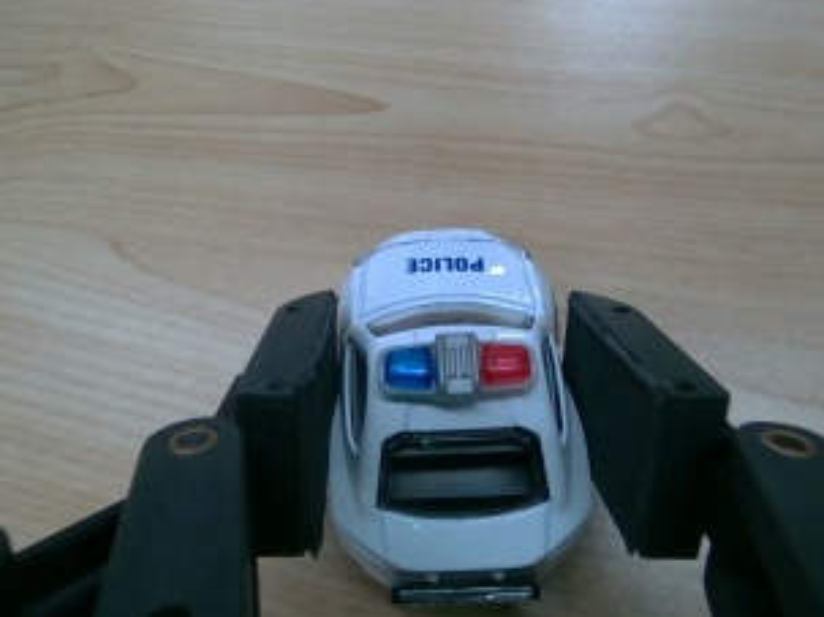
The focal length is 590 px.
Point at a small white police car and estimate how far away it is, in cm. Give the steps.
Location: (460, 466)
Edges: (335, 415), (577, 415)
Size in pixels = 577 − 335 = 242 px
Physical size ≈ 3.6 cm
Depth = focal length × physical size ÷ size in pixels = 590 × 3.6 ÷ 242 = 8.8 cm
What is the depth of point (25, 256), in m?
0.143
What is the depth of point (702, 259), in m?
0.126
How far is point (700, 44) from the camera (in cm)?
15.1
